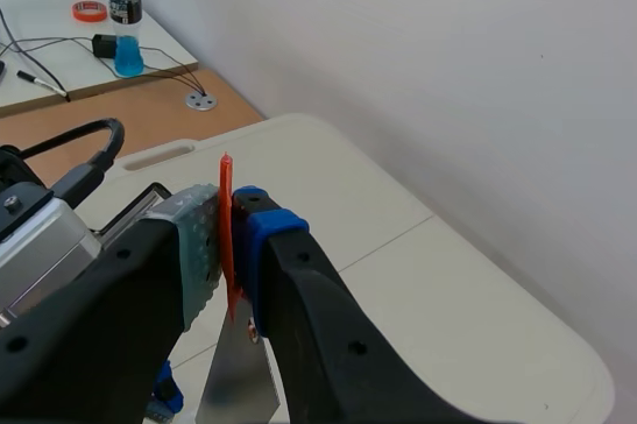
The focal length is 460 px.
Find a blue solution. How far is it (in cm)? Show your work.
Location: (128, 61)
Edges: (129, 36), (129, 76)
Size in pixels = 76 − 36 = 40 px
Physical size ≈ 9.3 cm
Depth = focal length × physical size ÷ size in pixels = 460 × 9.3 ÷ 40 = 107.0 cm
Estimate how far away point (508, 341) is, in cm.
50.0
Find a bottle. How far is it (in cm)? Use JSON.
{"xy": [126, 8], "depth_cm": 99.4}
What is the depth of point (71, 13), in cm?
128.0
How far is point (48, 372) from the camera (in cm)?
6.1
